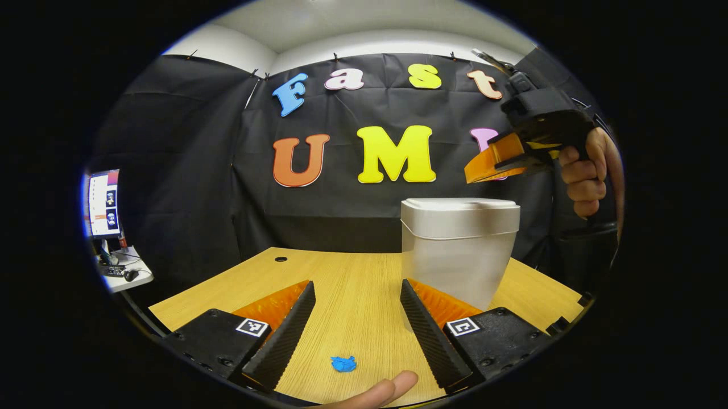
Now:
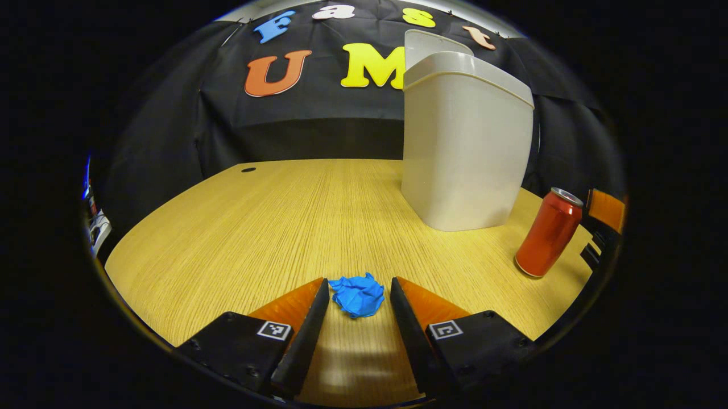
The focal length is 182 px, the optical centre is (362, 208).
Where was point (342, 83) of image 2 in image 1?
[359, 178]
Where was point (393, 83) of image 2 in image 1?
[406, 175]
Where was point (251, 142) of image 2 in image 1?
[284, 232]
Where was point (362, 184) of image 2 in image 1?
[372, 290]
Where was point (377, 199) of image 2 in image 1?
[379, 308]
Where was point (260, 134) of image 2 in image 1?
[290, 225]
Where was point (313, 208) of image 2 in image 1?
[328, 315]
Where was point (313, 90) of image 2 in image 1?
[334, 185]
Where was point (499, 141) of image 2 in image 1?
[466, 283]
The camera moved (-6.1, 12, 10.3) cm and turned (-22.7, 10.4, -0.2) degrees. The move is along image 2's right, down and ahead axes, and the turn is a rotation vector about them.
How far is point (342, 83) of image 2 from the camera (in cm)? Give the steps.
In image 1: (359, 178)
Lens distortion: too large to triangulate
Depth ≈ 52.9 cm
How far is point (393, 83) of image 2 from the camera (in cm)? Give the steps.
In image 1: (406, 175)
Lens distortion: too large to triangulate
Depth ≈ 54.3 cm
